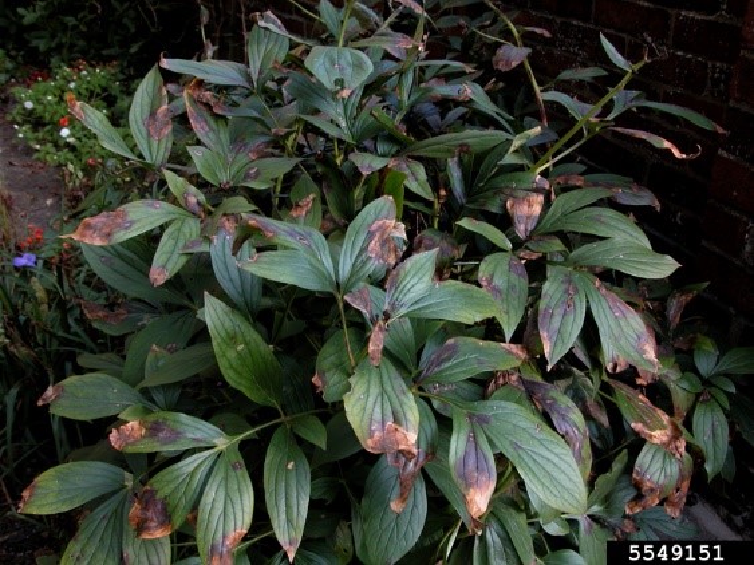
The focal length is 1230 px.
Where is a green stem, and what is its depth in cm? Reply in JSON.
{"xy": [585, 119], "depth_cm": 125.9}
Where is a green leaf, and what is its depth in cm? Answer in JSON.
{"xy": [287, 489], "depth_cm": 106.4}
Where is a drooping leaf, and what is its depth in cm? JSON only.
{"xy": [126, 222], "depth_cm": 114.5}
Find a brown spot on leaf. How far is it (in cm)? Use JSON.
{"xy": [101, 228], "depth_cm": 113.2}
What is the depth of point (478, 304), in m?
1.08
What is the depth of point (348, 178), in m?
1.30
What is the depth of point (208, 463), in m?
1.07
